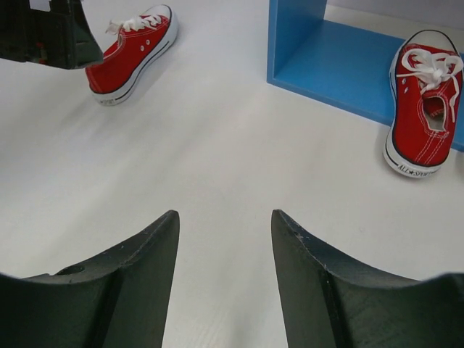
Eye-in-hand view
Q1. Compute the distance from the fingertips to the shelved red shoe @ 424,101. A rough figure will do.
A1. 13 inches

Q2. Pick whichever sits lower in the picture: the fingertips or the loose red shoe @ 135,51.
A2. the fingertips

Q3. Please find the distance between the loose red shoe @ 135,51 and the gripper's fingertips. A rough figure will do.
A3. 16 inches

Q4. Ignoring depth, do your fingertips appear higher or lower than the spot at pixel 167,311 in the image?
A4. higher

